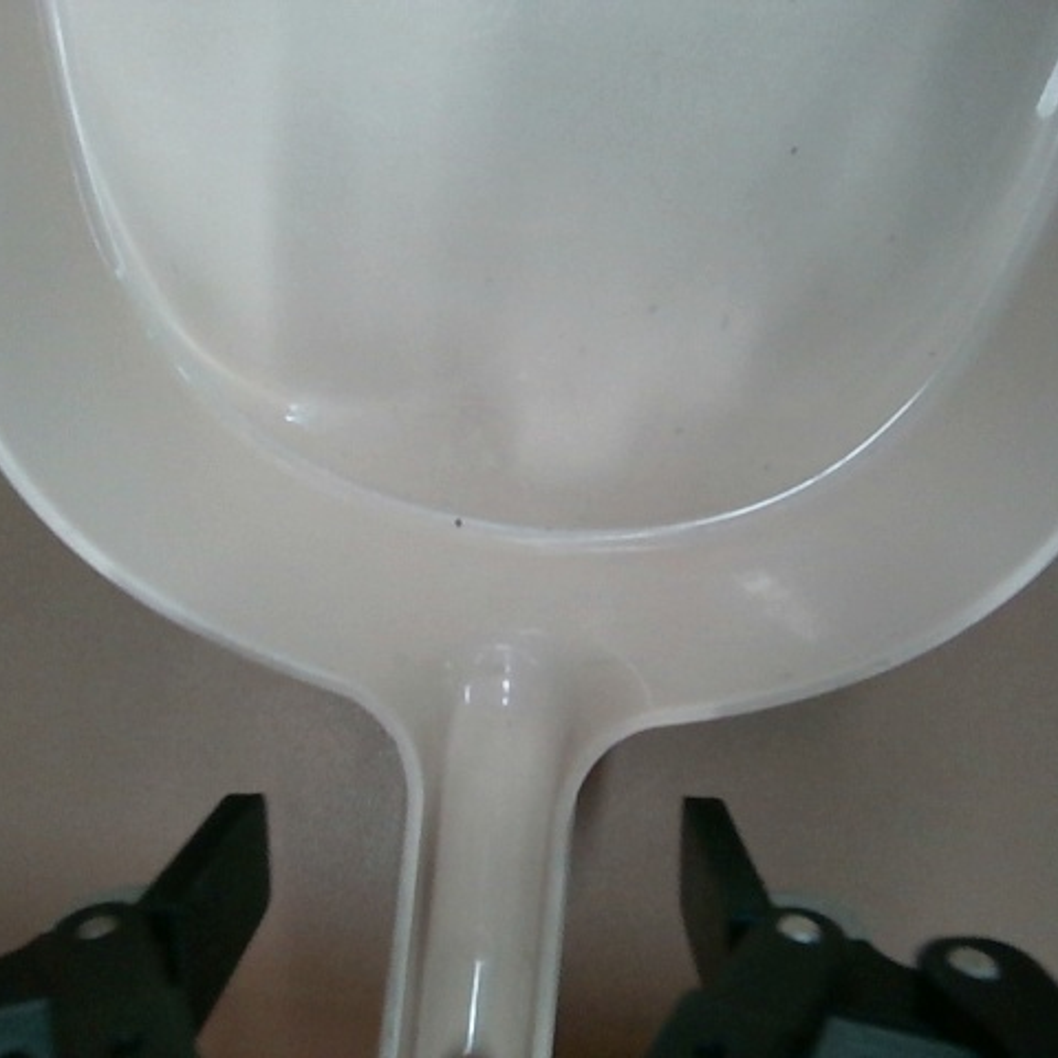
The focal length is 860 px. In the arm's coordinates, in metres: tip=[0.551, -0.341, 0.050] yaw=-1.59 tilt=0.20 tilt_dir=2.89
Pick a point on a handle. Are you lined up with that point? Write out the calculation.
Handle: at (488, 882)
Going straight down, the gripper lands at: (473, 861)
Error right in the picture ≈ 0.003 m
Error up in the picture ≈ -0.004 m
Picture right, in the arm's axes = (cos(yaw), sin(yaw)) = (cos(-1.59), sin(-1.59)) = (-0.019, -1.000)
Picture up, in the arm's axes = (-sin(yaw), cos(yaw)) = (1.000, -0.019)
Move = error right · picture right + error up · picture up = 0.003 · (-0.019, -1.000) + (-0.004) · (1.000, -0.019) = (-0.004, -0.003) m
Goal = tip + move = (0.551, -0.341) + (-0.004, -0.003) = (0.547, -0.344) m
Length of the move = √((-0.004)² + (-0.003)²) = 0.005 m
Lined up (within 0.02 m)? 0.005 < 0.02, so yes
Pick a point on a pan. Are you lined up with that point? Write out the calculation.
Pan: at (565, 265)
Going straight down, the gripper lands at: (473, 861)
Error right in the picture ≈ 0.018 m
Error up in the picture ≈ 0.110 m
Picture right, in the arm's axes = (cos(yaw), sin(yaw)) = (cos(-1.59), sin(-1.59)) = (-0.019, -1.000)
Picture up, in the arm's axes = (-sin(yaw), cos(yaw)) = (1.000, -0.019)
Move = error right · picture right + error up · picture up = 0.018 · (-0.019, -1.000) + 0.110 · (1.000, -0.019) = (0.110, -0.020) m
Goal = tip + move = (0.551, -0.341) + (0.110, -0.020) = (0.661, -0.361) m
Length of the move = √(0.110² + (-0.020)²) = 0.112 m
Lined up (within 0.02 m)? 0.112 ≥ 0.02, so no
